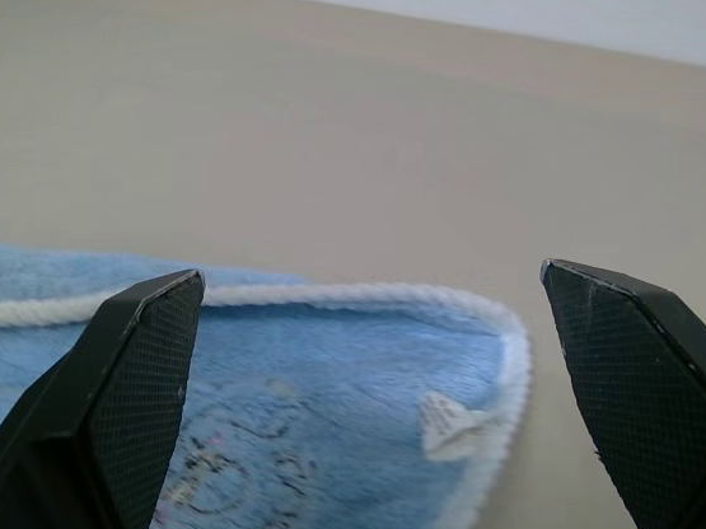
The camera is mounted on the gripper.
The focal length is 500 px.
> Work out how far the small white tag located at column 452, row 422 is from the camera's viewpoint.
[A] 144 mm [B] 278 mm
A
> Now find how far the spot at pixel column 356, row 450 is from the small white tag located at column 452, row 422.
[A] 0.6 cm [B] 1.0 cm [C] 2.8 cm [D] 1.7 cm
C
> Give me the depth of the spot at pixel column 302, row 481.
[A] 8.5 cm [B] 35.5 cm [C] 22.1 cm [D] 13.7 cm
D
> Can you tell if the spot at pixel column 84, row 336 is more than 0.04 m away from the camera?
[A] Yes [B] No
A
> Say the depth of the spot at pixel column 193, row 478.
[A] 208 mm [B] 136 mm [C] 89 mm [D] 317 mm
B
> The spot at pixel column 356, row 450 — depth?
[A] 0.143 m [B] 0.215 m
A
